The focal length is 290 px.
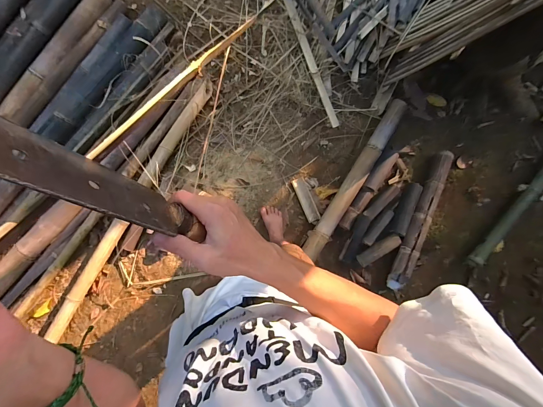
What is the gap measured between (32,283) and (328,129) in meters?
1.65

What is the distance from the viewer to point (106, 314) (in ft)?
4.54

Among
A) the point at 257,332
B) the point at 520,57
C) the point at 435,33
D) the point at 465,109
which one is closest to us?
the point at 257,332

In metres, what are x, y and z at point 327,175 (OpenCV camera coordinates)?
(0.303, -0.150, 1.574)

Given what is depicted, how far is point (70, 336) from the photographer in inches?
54.31

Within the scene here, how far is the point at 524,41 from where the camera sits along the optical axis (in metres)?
1.43

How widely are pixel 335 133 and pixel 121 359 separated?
1.58 m

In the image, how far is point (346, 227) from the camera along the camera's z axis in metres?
1.49

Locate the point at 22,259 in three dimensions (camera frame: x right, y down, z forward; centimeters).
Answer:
(-114.7, 25.8, 132.9)

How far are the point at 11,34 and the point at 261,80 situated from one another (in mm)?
1150

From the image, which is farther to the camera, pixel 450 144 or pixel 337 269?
pixel 450 144

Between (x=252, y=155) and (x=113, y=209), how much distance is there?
129.1 centimetres

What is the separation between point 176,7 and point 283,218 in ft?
4.02

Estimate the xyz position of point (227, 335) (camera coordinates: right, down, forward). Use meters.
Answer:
(-0.057, 0.175, 0.377)

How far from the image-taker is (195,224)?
331 millimetres

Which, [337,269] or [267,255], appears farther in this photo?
[337,269]

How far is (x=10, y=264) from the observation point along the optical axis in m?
1.32

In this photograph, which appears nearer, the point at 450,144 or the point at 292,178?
the point at 292,178

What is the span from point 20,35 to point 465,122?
2.33m

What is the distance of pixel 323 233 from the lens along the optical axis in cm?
144.4

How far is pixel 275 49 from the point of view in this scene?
152.5cm

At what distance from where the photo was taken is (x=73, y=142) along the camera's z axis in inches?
53.57

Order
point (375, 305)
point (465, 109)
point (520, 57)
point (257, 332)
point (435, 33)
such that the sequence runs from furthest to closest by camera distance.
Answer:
point (465, 109)
point (520, 57)
point (435, 33)
point (375, 305)
point (257, 332)
